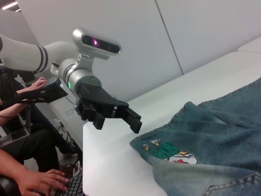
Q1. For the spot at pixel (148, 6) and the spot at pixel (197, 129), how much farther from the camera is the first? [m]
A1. The extra depth of the spot at pixel (148, 6) over the spot at pixel (197, 129) is 0.312 m.

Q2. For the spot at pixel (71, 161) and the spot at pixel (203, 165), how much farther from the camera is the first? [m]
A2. The extra depth of the spot at pixel (71, 161) over the spot at pixel (203, 165) is 1.773 m.

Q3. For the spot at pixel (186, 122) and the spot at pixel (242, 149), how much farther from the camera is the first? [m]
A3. The extra depth of the spot at pixel (186, 122) over the spot at pixel (242, 149) is 0.144 m.

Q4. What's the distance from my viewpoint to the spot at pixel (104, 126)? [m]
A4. Along the camera's viewing axis, the spot at pixel (104, 126) is 0.740 m out.

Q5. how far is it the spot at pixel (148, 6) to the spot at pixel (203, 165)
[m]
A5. The direct distance between the spot at pixel (148, 6) and the spot at pixel (203, 165) works out to 0.586 m.

